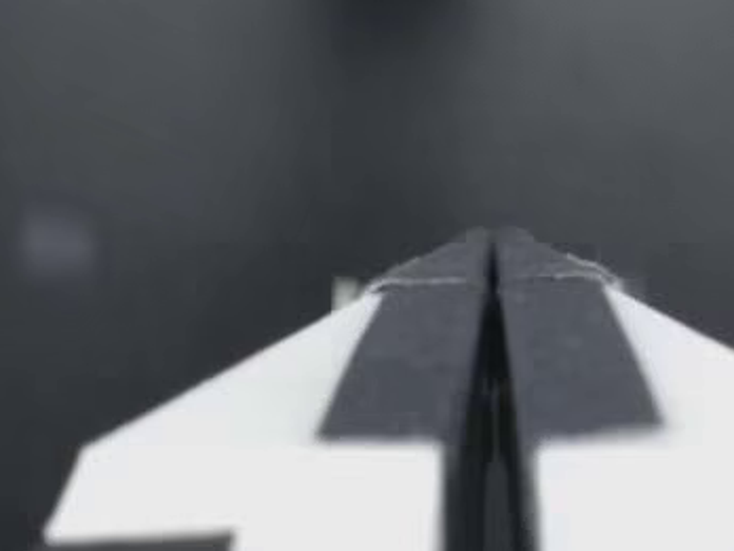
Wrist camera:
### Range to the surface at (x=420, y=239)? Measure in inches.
Roughly 21.2in

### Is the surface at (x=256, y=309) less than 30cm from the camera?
No

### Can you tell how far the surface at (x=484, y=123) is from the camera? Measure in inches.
Roughly 23.0in

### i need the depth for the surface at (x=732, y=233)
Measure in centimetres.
Roughly 55.2cm

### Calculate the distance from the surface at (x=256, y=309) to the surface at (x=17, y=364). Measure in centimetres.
Roughly 8.5cm

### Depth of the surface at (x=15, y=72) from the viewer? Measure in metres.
Roughly 0.585m

